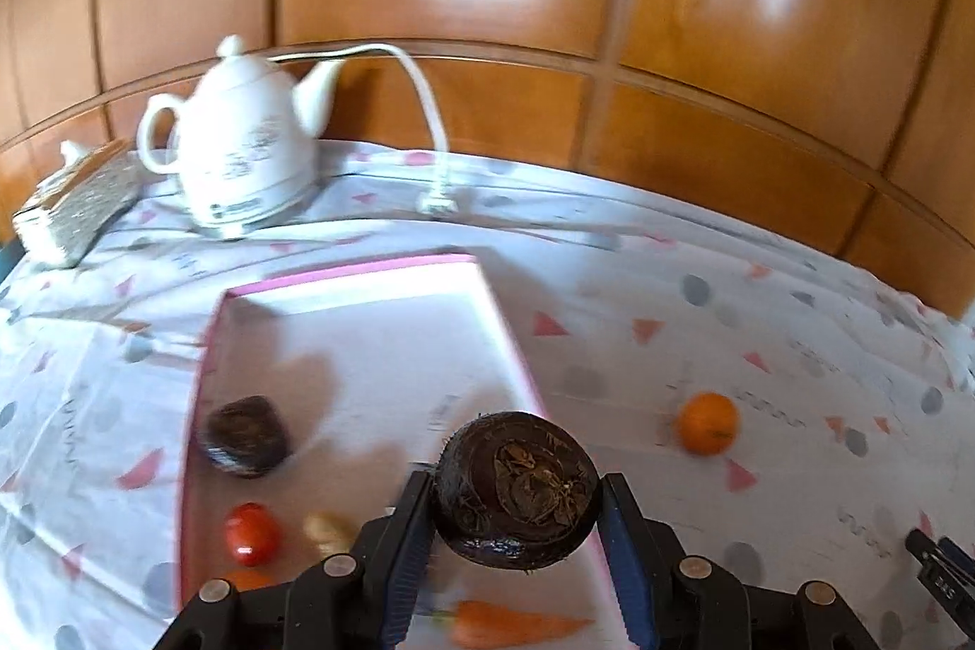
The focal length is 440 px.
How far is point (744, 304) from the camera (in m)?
0.371
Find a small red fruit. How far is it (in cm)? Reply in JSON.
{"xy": [252, 533], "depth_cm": 15.6}
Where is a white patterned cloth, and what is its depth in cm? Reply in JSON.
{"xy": [661, 300], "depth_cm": 35.6}
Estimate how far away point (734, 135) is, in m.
0.387
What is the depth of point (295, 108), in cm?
31.6
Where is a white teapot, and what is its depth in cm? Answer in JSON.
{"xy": [233, 158], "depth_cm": 29.4}
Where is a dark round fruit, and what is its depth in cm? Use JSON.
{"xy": [517, 493], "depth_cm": 10.2}
